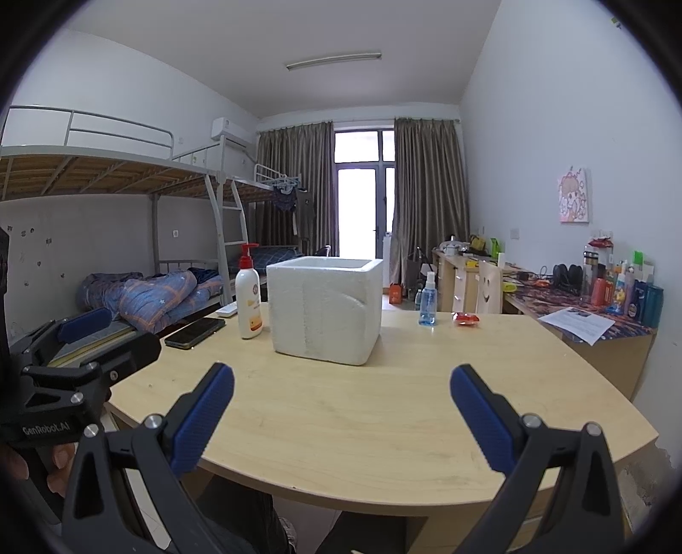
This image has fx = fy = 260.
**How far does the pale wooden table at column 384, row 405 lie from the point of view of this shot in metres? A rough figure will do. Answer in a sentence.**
The depth is 0.32m.

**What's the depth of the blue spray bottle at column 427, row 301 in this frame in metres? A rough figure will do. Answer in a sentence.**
The blue spray bottle at column 427, row 301 sits about 0.60m away.

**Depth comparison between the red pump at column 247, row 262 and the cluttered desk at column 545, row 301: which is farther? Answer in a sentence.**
My answer is the cluttered desk.

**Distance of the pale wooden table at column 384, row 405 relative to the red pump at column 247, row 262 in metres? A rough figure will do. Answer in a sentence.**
My estimate is 0.38m.

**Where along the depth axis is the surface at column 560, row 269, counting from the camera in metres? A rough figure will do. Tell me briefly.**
Maybe 0.94m.

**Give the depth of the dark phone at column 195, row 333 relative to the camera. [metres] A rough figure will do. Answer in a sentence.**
The dark phone at column 195, row 333 sits about 0.51m away.

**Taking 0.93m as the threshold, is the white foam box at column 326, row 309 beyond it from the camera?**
no

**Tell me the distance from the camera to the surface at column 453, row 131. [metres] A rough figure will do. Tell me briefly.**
3.18m from the camera.

